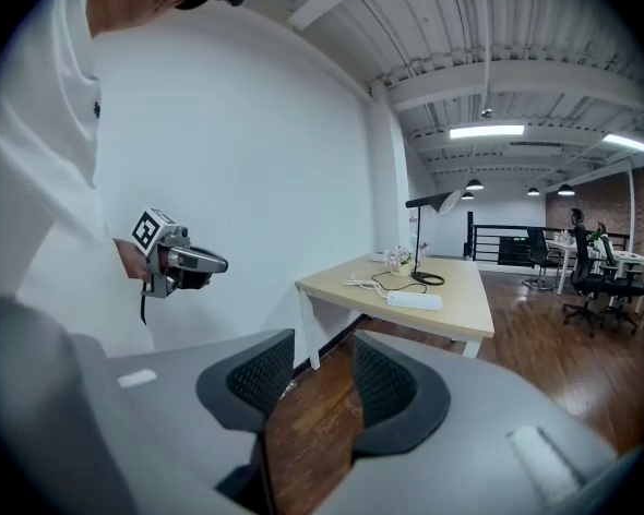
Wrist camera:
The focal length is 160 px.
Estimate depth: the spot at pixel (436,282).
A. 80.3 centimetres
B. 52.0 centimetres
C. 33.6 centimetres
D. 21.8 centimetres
A
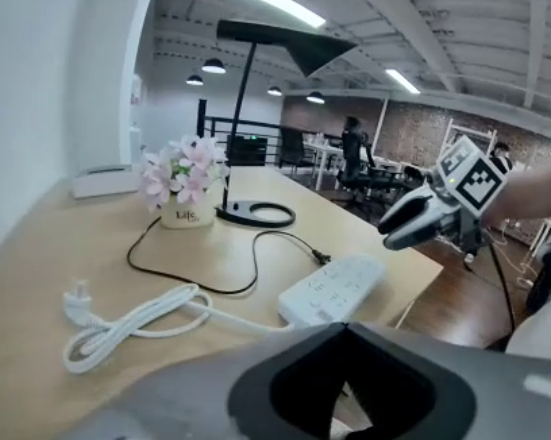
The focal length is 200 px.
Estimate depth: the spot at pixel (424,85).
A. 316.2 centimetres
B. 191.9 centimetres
A
